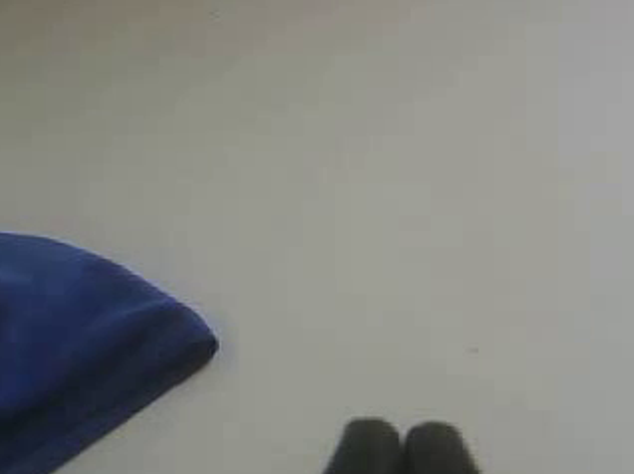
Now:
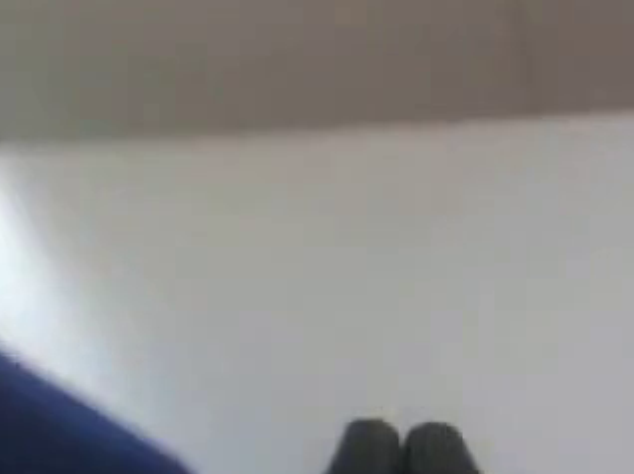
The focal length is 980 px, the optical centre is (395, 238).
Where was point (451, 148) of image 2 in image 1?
[38, 11]
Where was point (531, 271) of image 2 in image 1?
[115, 96]
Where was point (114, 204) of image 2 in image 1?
out of view
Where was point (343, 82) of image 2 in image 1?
out of view
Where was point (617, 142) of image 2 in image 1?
out of view
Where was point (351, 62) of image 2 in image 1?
out of view
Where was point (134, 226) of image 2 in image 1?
out of view
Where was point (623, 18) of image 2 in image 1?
out of view
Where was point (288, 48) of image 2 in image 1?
out of view
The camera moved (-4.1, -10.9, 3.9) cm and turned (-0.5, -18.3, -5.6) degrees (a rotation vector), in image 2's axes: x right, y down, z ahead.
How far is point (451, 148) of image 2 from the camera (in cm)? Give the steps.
Match in image 1: (38, 11)
Lens distortion: small
Without the rotation = (38, 11) rotated by (0.5, 18.3, 5.6) degrees = (387, -2)
Parallax in y = -2 − 148 = -150 px
Pixels from centre = -2 − 238 = -240 px
Depth = (focal length × move down − pixels from centre × move ahead) ÷ parallax = (980 × (-10.9) − (-240) × 3.9) ÷ (-150) = (-10682 − (-936)) ÷ (-150) = -9746 ÷ (-150) = 65.0 cm
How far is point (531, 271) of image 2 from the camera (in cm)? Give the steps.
Match in image 1: (115, 96)
Lens distortion: small
Without the rotation = (115, 96) rotated by (0.5, 18.3, 5.6) degrees = (450, 82)
Parallax in y = 82 − 271 = -189 px
Pixels from centre = 82 − 238 = -156 px
Depth = (focal length × move down − pixels from centre × move ahead) ÷ parallax = (980 × (-10.9) − (-156) × 3.9) ÷ (-189) = (-10682 − (-608.4)) ÷ (-189) = -10073.6 ÷ (-189) = 53.3 cm
